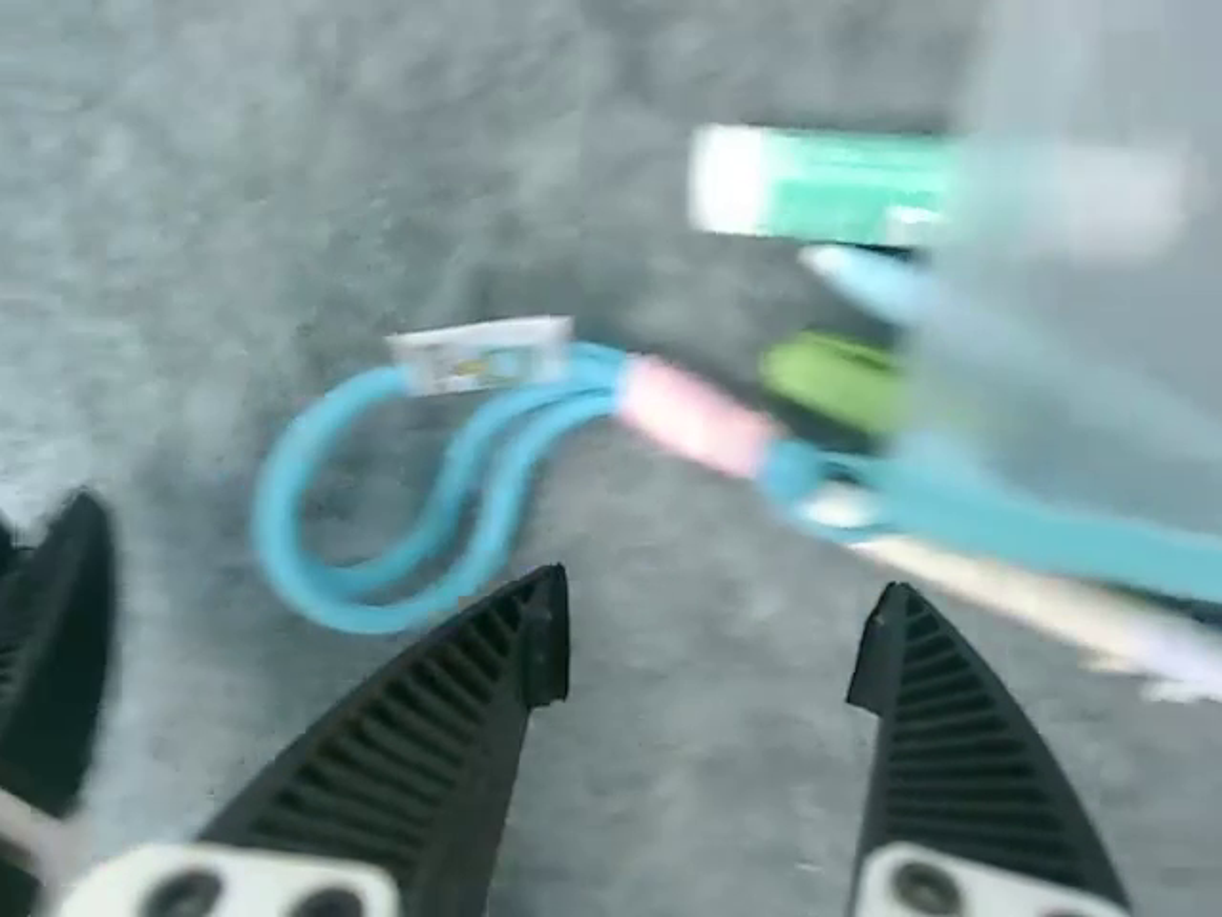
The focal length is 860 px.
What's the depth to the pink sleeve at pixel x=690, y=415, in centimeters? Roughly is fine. about 18 centimeters
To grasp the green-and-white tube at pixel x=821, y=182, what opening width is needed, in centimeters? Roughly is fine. about 2 centimeters
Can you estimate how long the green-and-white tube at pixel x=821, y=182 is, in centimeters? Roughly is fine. about 5 centimeters
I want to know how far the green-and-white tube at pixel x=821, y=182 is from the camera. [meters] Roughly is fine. about 0.17 meters
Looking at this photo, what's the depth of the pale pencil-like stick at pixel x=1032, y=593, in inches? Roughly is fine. about 7 inches
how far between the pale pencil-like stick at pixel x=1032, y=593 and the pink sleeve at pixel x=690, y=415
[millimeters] about 76 millimeters
